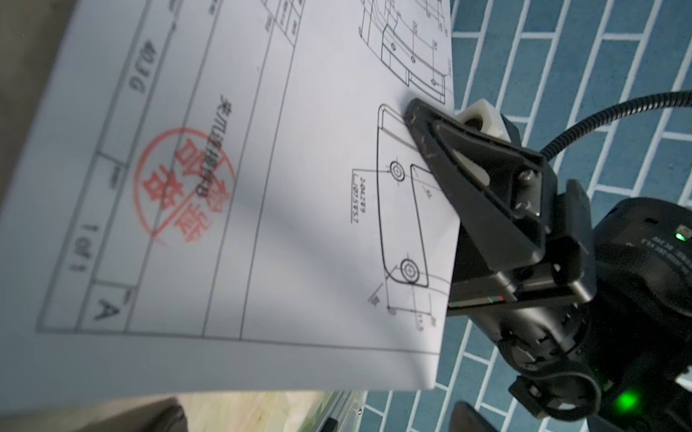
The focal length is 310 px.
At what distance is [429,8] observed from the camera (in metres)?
0.197

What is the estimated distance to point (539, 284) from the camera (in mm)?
151

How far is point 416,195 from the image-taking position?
14.2 centimetres

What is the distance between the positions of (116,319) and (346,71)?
109mm

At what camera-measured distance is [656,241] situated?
0.171 meters

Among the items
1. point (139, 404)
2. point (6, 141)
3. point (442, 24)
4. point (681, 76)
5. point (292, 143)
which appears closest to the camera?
point (6, 141)

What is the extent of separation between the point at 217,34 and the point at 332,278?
0.071 m

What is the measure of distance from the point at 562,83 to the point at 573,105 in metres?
0.029

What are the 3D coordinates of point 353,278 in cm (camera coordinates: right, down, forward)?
(0.2, 2.1, 10.8)

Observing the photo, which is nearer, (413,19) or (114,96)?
(114,96)

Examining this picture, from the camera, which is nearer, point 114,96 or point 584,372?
point 114,96

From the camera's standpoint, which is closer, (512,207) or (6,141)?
(6,141)

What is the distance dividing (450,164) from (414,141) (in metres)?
0.020

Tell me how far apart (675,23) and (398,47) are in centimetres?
41.6

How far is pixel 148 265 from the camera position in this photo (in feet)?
0.192

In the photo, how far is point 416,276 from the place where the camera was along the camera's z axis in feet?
0.420

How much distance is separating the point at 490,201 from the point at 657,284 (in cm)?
9.5

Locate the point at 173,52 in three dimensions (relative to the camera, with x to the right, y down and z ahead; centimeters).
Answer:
(-3.6, -3.2, 6.3)

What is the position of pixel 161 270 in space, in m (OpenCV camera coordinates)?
(-0.039, 0.011, 0.061)

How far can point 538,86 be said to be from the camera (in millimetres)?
429

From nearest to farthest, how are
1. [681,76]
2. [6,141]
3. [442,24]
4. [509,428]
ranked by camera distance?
[6,141]
[442,24]
[681,76]
[509,428]

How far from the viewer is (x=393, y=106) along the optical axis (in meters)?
0.148

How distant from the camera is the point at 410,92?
0.527ft
